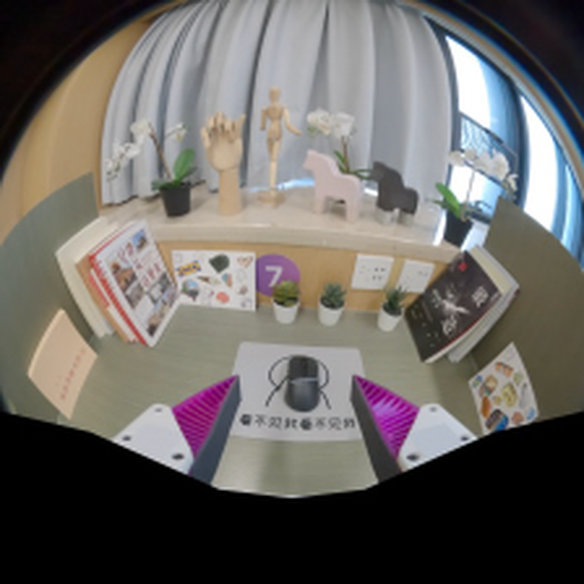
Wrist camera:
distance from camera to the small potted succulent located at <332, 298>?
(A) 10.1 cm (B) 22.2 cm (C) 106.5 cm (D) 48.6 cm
D
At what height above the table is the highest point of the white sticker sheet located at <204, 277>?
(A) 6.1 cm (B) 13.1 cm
B
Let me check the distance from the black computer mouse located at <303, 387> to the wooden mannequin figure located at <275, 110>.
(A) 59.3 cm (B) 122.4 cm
A
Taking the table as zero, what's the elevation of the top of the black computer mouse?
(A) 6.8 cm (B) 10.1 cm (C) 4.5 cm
C
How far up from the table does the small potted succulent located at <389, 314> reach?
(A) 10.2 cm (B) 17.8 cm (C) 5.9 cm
A
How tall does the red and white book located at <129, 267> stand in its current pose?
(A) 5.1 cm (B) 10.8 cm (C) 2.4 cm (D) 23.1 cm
D
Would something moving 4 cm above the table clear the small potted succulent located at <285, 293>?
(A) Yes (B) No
B
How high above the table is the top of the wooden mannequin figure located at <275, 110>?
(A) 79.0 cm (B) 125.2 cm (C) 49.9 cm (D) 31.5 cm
C
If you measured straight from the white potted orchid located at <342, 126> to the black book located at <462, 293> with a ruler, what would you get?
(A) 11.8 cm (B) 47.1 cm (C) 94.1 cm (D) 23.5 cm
B
